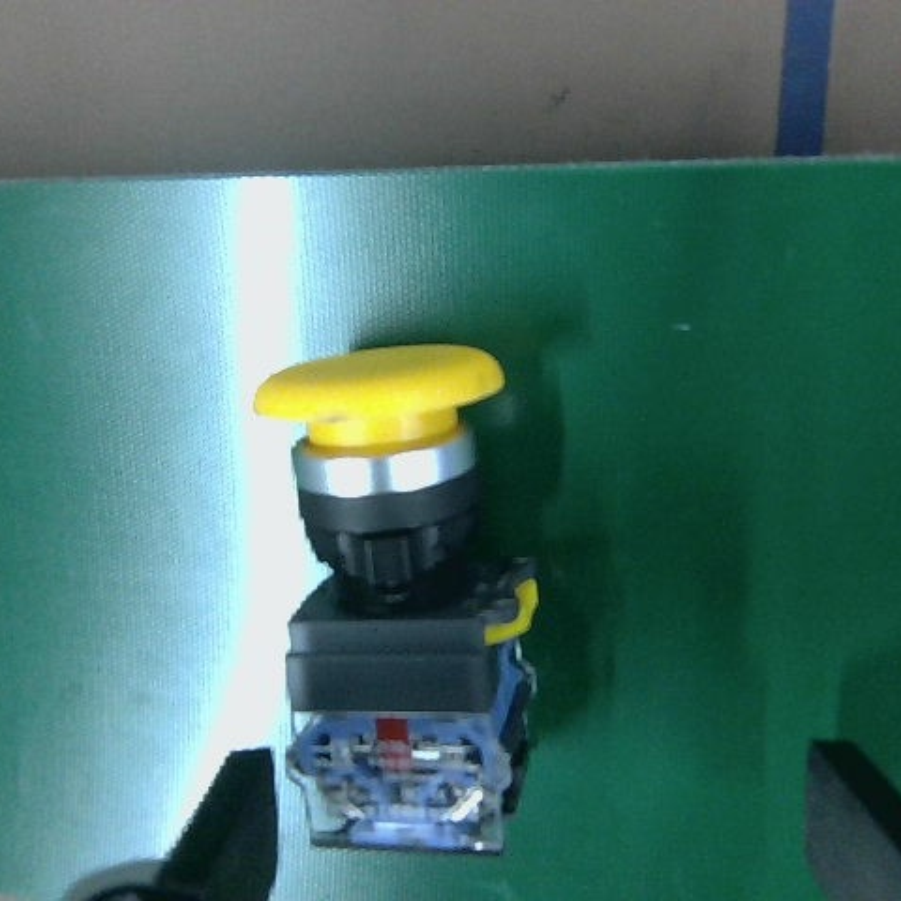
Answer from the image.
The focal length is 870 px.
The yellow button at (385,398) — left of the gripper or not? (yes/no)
Yes.

